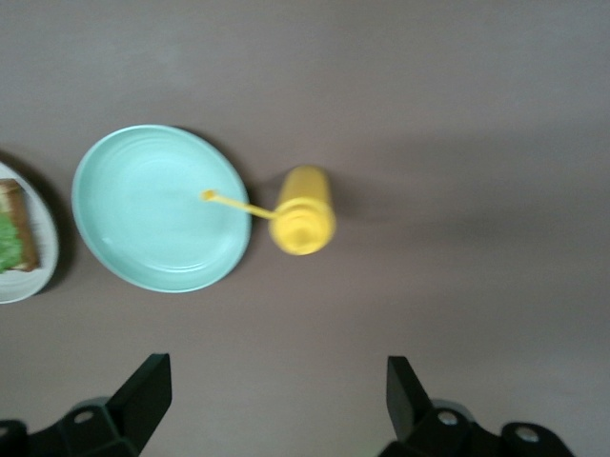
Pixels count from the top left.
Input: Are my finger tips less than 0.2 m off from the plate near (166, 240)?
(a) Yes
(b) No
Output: (b)
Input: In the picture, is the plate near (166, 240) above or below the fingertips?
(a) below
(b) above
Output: (b)
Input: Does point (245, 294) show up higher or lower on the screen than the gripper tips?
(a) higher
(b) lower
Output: (a)
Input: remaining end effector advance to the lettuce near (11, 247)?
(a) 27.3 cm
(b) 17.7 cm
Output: (a)
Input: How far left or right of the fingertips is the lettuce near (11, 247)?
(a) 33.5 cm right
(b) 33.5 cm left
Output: (b)
